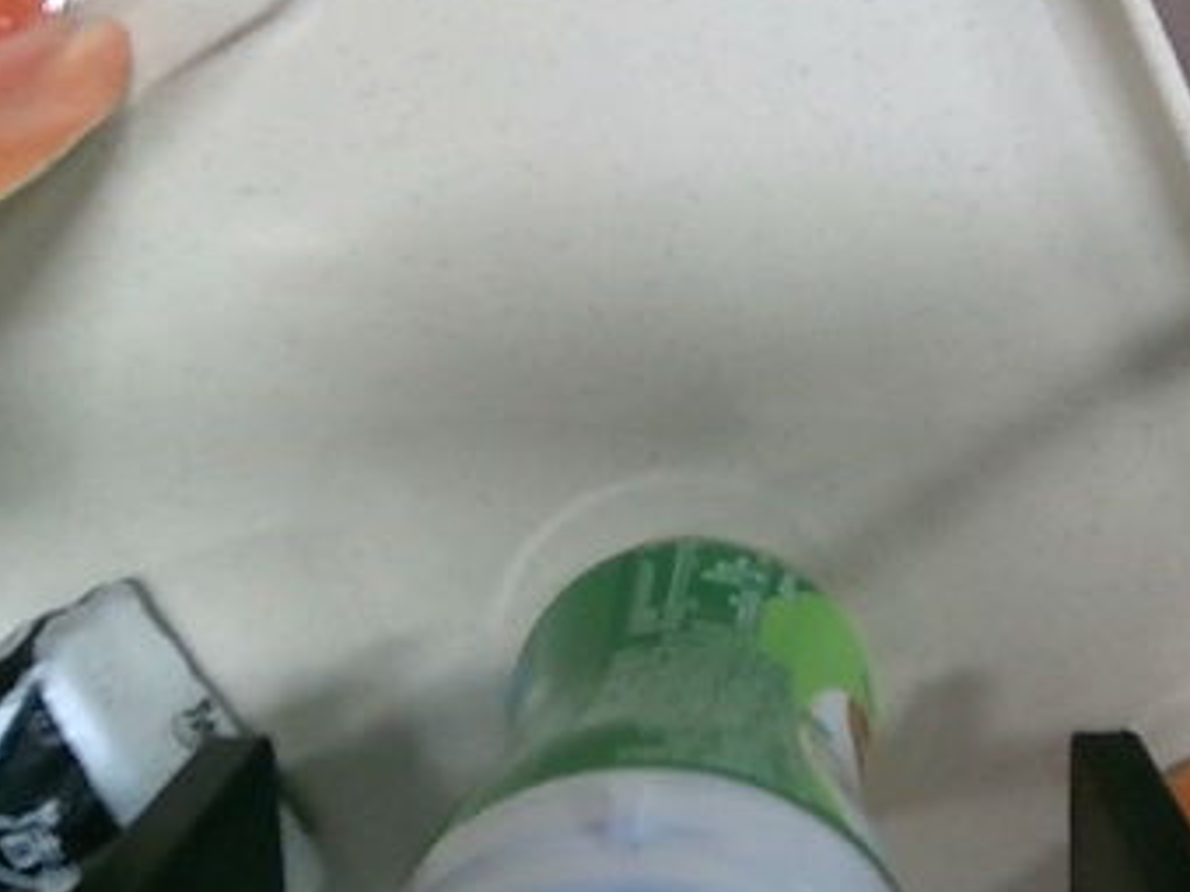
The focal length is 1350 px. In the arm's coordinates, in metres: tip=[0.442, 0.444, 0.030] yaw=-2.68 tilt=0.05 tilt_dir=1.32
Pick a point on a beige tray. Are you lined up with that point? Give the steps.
Beige tray: pixel (687, 78)
Spot straight below the gripper: (687, 748)
Offset right in the picture ~ -0.001 m
Offset up in the picture ~ 0.076 m
Picture right, in the arm's axes = (cos(yaw), sin(yaw)) = (cos(-2.68), sin(-2.68)) = (-0.895, -0.445)
Picture up, in the arm's axes = (-sin(yaw), cos(yaw)) = (0.445, -0.895)
Move = offset right * picture right + offset up * picture up = -0.001 * (-0.895, -0.445) + 0.076 * (0.445, -0.895) = (0.035, -0.068) m
New position = tip + move = (0.442, 0.444) + (0.035, -0.068) = (0.477, 0.376) m
Length of the move = sqrt(0.035**2 + (-0.068)**2) = 0.076 m
Lined up (within 0.02 m)? 0.076 >= 0.02, so no
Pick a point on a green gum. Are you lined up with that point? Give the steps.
Green gum: pixel (687, 806)
Spot straight below the gripper: (687, 748)
Offset right in the picture ~ 0.004 m
Offset up in the picture ~ 0.016 m, ignoring height (the point only appears below the landing spot because of the viewpoint)
Picture right, in the arm's axes = (cos(yaw), sin(yaw)) = (cos(-2.68), sin(-2.68)) = (-0.895, -0.445)
Picture up, in the arm's axes = (-sin(yaw), cos(yaw)) = (0.445, -0.895)
Move = offset right * picture right + offset up * picture up = 0.004 * (-0.895, -0.445) + 0.016 * (0.445, -0.895) = (0.004, -0.016) m
New position = tip + move = (0.442, 0.444) + (0.004, -0.016) = (0.446, 0.428) m
Length of the move = sqrt(0.004**2 + (-0.016)**2) = 0.016 m
Lined up (within 0.02 m)? 0.016 < 0.02, so yes
